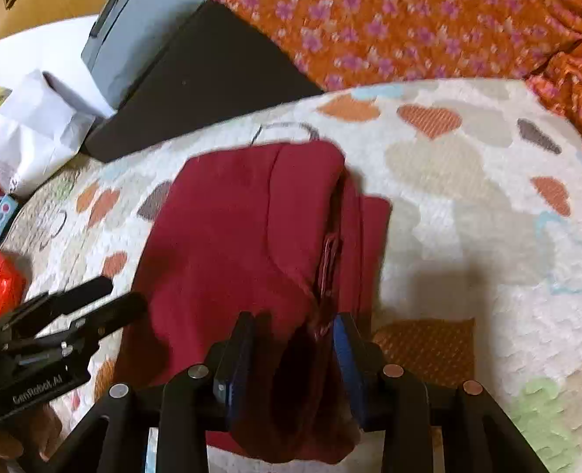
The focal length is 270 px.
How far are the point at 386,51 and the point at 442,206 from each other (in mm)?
319

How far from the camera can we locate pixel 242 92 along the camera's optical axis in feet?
1.471

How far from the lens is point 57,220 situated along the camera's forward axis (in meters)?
0.463

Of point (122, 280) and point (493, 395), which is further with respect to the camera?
point (122, 280)

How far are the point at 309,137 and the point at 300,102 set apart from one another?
0.456ft

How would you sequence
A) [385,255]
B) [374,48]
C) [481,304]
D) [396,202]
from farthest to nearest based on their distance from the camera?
1. [374,48]
2. [396,202]
3. [385,255]
4. [481,304]

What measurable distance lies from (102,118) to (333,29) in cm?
71.0

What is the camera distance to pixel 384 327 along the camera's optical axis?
0.175 meters

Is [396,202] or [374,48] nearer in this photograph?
[396,202]

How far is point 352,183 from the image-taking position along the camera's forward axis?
0.210 m

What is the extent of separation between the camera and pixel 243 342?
92 mm

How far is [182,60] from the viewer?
406mm

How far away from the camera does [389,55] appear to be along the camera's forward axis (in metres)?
0.365

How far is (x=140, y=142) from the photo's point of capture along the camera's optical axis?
1.775ft

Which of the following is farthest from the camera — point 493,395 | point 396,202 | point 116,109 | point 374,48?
point 116,109

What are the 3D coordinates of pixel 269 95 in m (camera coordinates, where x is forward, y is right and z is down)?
(0.449, -0.040, -0.262)

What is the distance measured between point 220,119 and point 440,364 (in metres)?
0.528

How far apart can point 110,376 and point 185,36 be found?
538 millimetres

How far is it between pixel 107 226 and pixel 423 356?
18.44 inches

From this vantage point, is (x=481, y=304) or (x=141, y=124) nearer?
(x=481, y=304)

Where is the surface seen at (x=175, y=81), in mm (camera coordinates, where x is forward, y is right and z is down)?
(438, -226, -313)

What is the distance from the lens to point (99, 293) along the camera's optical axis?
17.9 centimetres

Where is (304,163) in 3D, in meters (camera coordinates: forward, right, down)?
(0.209, 0.011, -0.058)
